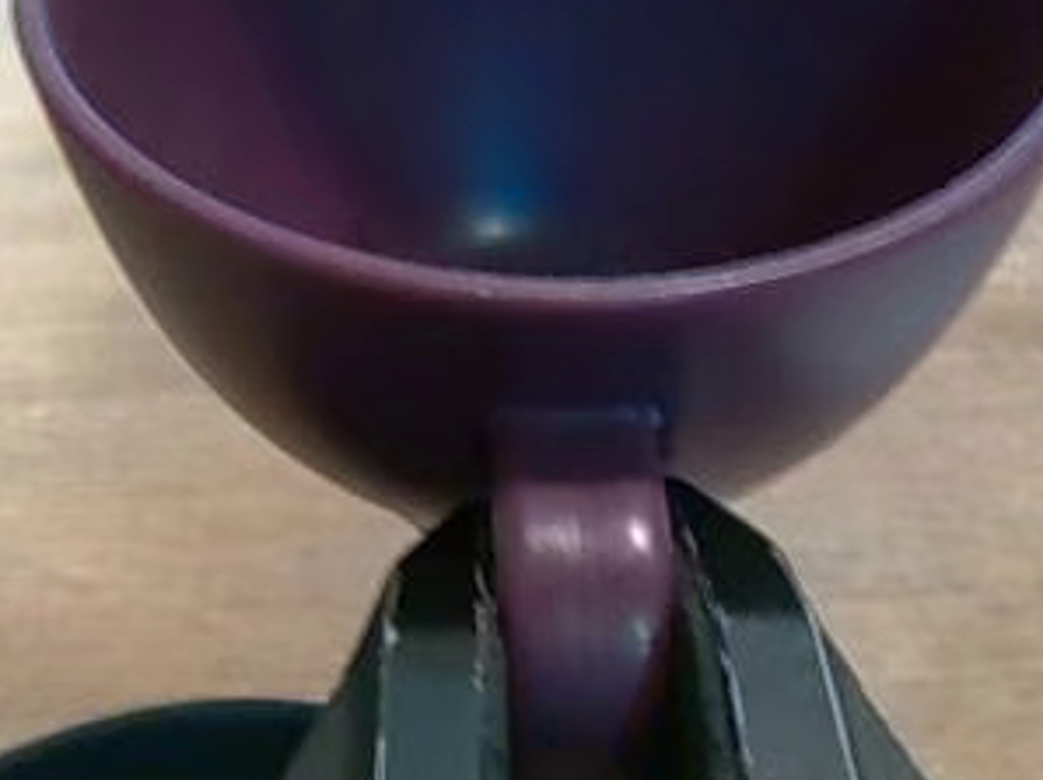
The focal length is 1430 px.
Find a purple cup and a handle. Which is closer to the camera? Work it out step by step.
Purple cup: pixel (554, 103), depth ≈ 16.9 cm
Handle: pixel (586, 533), depth ≈ 9.0 cm
Depths: 9.0 < 16.9
Closer: handle
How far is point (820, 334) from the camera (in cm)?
9.6
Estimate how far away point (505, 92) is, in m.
0.169
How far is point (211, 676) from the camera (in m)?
0.242
